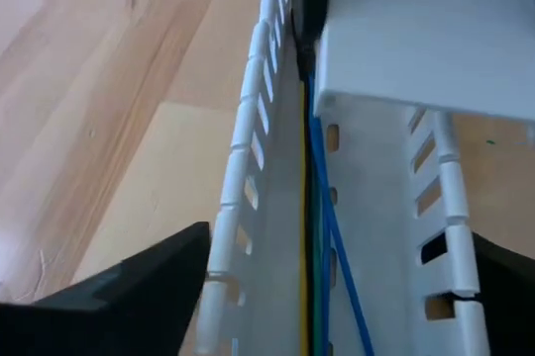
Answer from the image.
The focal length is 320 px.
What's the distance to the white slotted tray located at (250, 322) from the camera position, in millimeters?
Approximately 99 mm
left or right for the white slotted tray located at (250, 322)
Left
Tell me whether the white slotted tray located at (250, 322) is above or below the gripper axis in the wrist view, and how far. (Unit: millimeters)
Down 20 mm
